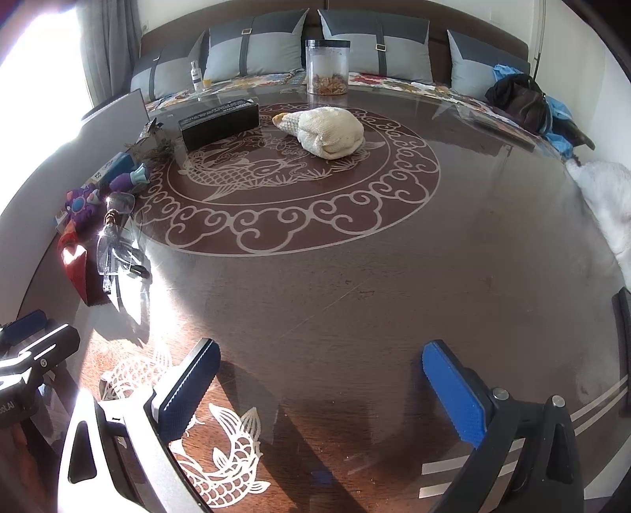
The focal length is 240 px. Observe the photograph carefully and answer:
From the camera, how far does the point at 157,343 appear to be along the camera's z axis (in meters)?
0.11

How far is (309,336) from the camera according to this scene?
0.390ft

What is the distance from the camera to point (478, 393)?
6.3cm

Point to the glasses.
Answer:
[114, 245]

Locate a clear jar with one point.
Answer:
(327, 67)

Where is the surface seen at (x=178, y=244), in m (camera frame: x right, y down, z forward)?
(-0.104, -0.019, 0.156)

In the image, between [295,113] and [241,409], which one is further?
[295,113]

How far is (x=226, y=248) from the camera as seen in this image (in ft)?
0.50

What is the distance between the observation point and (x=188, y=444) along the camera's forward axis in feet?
0.27

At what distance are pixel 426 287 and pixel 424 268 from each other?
0.045 feet

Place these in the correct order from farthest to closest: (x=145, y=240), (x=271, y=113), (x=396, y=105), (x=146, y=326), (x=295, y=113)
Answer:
(x=396, y=105)
(x=271, y=113)
(x=295, y=113)
(x=145, y=240)
(x=146, y=326)

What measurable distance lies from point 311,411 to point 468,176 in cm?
25.6

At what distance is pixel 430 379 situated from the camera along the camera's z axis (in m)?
0.10

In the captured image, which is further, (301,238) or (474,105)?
(474,105)

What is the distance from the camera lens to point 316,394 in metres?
0.10

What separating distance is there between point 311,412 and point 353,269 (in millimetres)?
83

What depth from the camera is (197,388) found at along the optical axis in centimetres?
8.3

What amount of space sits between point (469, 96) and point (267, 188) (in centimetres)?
134.2

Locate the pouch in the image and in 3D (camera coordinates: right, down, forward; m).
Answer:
(327, 132), at (0.007, -0.120, 0.187)

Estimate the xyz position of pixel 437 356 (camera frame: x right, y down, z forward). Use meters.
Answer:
(0.052, 0.038, 0.094)
